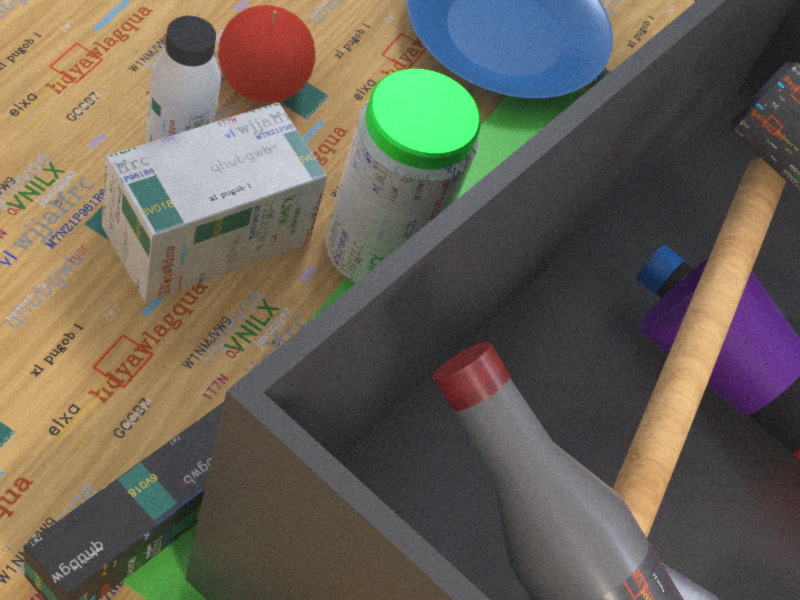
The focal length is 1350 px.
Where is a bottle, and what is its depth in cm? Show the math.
Position in the image: (184, 80)
Endpoints: (181, 131), (191, 16)
Size in the image = √((191 - 181)² + (131 - 16)²) = 115 px
Real size ≈ 7.6 cm
Depth = focal length × real size / size in the image = 1350 × 7.6 / 115 = 89.2 cm
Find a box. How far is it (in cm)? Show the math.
Position in the image: (211, 200)
Endpoints: (108, 235), (316, 159)
Size in the image = √((316 - 108)² + (235 - 159)²) = 221 px
Real size ≈ 14.3 cm
Depth = focal length × real size / size in the image = 1350 × 14.3 / 221 = 87.4 cm
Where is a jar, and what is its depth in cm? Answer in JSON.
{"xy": [401, 167], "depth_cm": 79.0}
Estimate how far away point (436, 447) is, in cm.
83.7
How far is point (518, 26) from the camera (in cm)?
105.5
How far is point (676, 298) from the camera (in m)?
0.857
